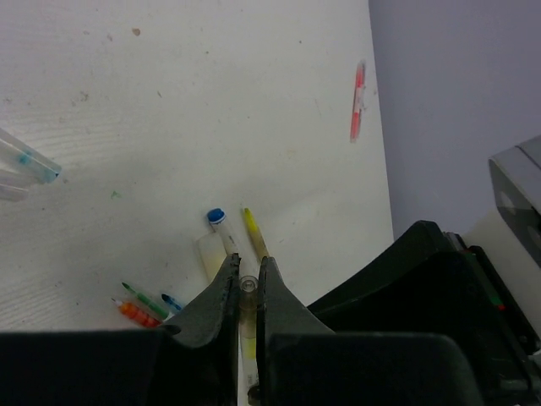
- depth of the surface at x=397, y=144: 718 millimeters
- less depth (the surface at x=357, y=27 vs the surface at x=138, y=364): the surface at x=138, y=364
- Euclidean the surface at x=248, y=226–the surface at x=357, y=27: 452 millimeters
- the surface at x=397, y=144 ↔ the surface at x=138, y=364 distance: 757 millimeters
